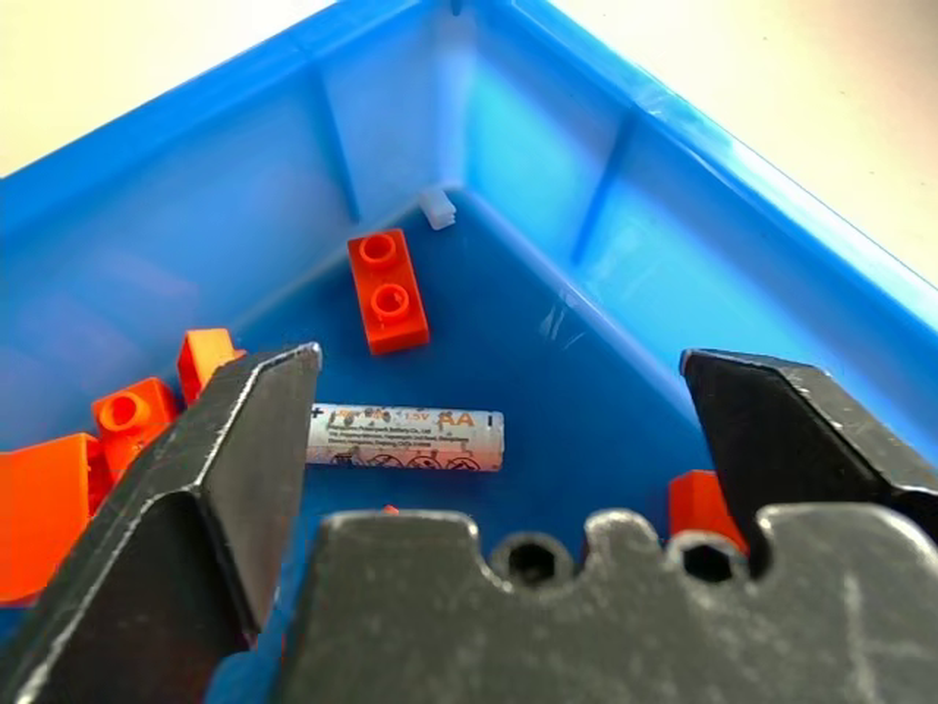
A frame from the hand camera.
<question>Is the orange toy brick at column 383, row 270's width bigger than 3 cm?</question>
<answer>no</answer>
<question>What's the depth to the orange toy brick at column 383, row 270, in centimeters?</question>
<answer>about 15.1 cm</answer>
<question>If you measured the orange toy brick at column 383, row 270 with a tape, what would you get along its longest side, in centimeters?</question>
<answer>about 3.1 cm</answer>
